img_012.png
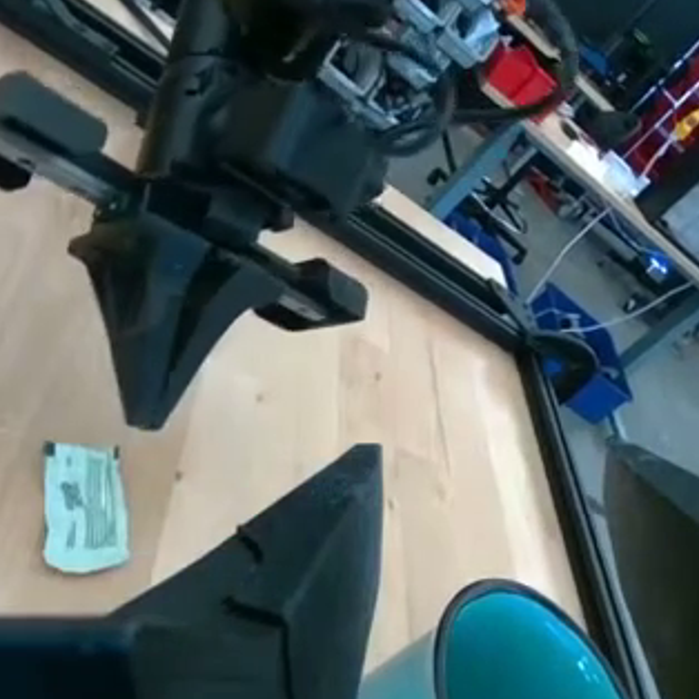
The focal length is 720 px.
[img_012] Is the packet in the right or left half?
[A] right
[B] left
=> [B]
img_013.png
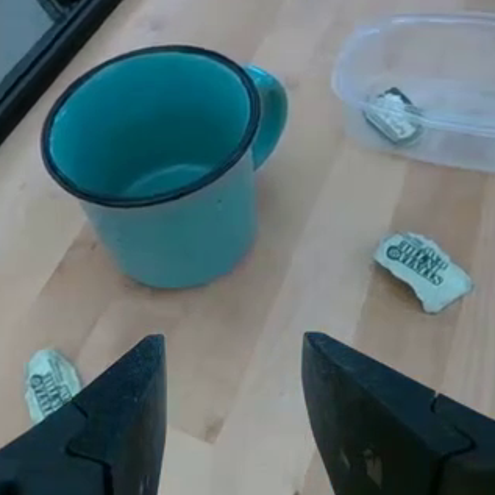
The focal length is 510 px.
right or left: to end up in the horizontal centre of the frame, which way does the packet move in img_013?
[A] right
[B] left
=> [B]
